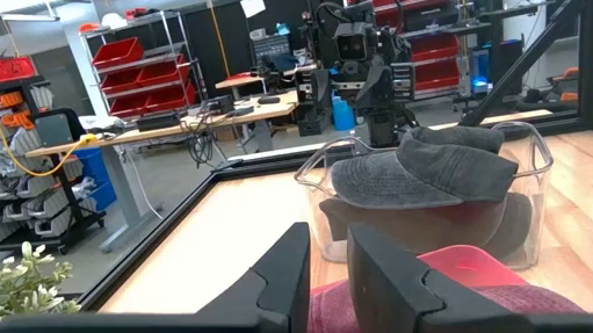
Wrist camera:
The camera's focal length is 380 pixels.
**What does the dark grey cap at x=427, y=174 measure lengthwise?**
Approx. 176 millimetres

**Report the depth value at the dark grey cap at x=427, y=174.**
Approx. 368 millimetres

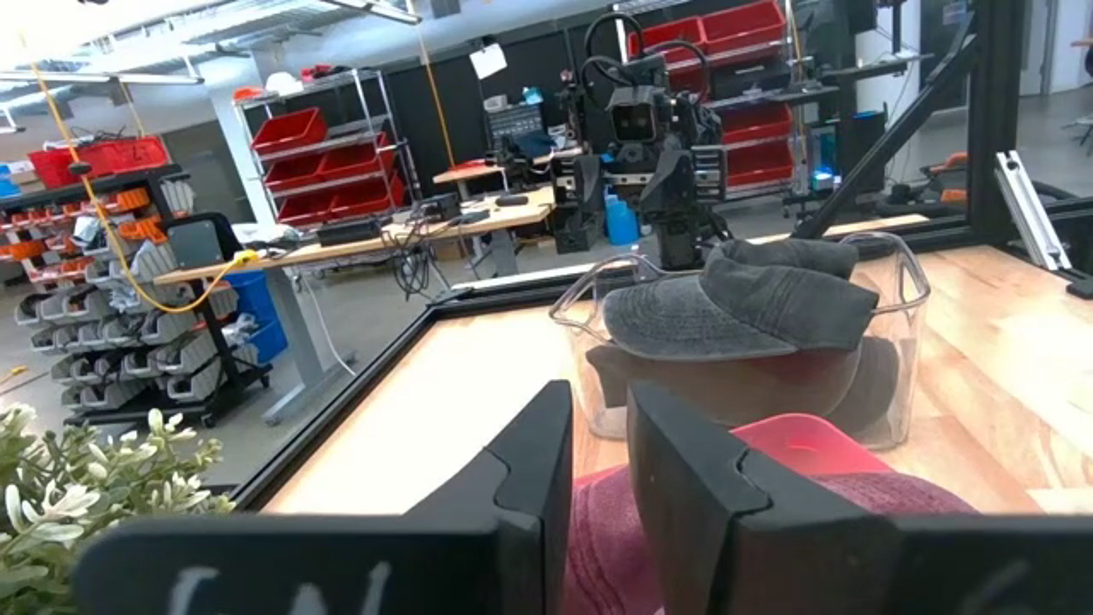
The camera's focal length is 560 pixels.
**Report the depth value at the dark grey cap at x=742, y=310.**
Approx. 369 millimetres

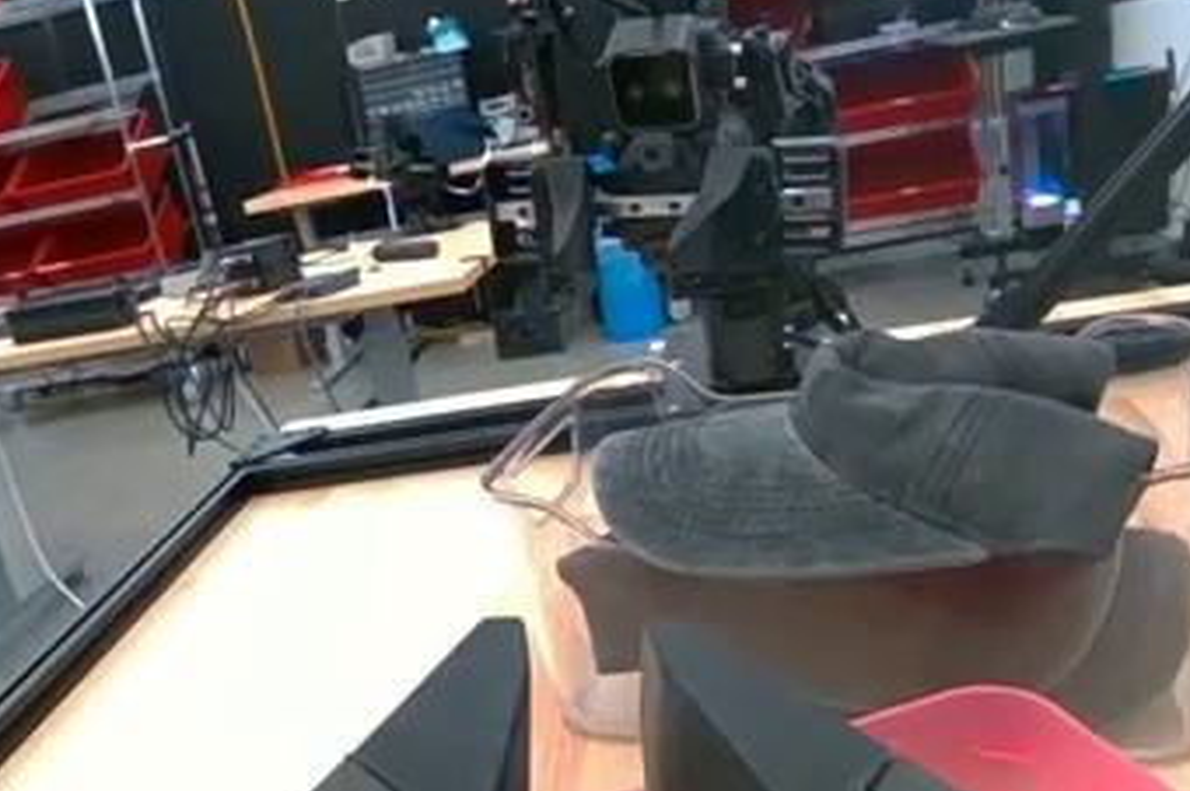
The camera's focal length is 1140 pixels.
**Report the depth value at the dark grey fabric cap at x=876, y=474.**
Approx. 369 millimetres

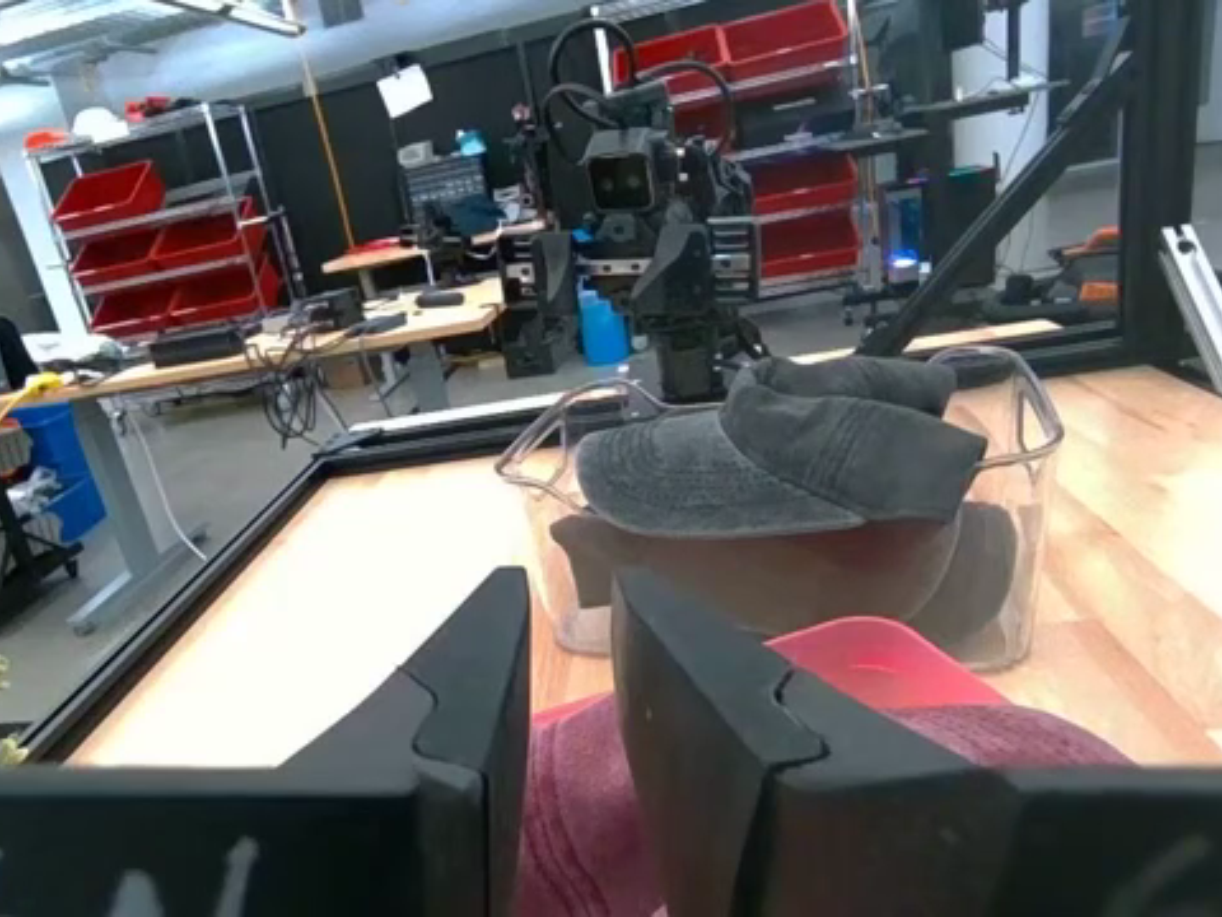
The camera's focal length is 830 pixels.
**Report the depth value at the dark grey fabric cap at x=782, y=462.**
Approx. 369 millimetres

